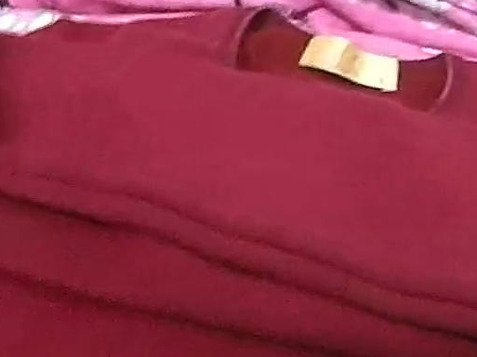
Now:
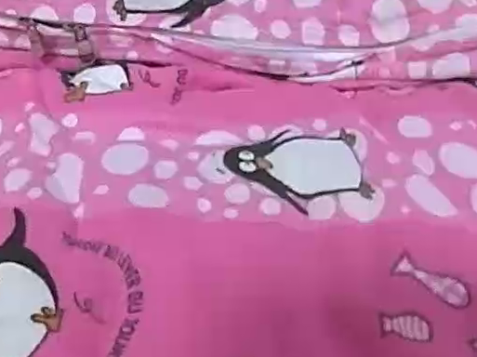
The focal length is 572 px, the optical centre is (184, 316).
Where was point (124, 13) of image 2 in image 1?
out of view
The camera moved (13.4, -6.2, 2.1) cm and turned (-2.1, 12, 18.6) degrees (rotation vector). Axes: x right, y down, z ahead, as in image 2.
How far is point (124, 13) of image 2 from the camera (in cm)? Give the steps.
Same point in image 1: out of view, so can't triangulate
Depth by eye ~ 22.2 cm
